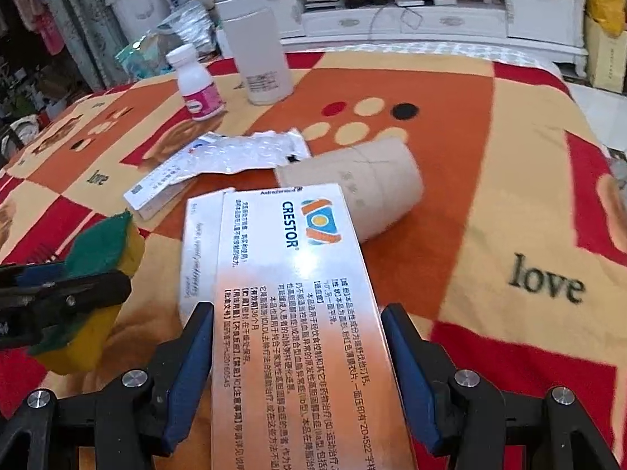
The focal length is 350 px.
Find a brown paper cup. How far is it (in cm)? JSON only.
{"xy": [379, 178], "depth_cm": 21.0}
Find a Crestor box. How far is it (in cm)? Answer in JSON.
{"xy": [313, 461], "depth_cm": 7.7}
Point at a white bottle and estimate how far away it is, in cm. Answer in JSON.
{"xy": [195, 82], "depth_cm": 43.2}
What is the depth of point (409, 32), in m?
1.480
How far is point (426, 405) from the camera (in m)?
0.072
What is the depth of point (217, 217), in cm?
26.8
